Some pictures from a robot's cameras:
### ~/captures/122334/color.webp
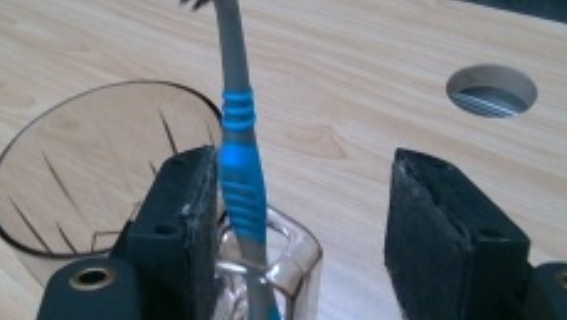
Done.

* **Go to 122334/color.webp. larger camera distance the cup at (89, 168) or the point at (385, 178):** point at (385, 178)
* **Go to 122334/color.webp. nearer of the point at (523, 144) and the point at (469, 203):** point at (469, 203)
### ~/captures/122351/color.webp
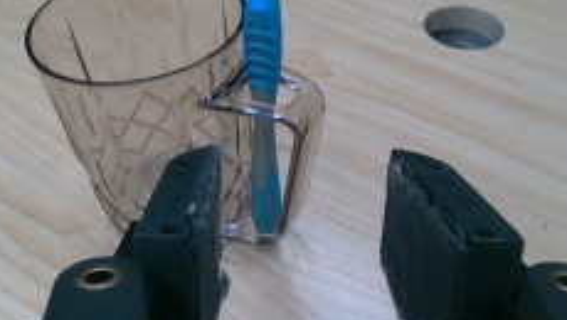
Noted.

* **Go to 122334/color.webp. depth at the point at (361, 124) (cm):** 31
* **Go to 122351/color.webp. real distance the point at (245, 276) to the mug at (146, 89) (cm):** 10
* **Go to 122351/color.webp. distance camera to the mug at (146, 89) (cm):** 16
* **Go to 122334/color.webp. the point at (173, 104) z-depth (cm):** 19
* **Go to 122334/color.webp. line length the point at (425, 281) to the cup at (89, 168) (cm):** 15
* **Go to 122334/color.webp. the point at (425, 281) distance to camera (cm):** 9
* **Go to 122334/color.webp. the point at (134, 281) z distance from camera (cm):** 7
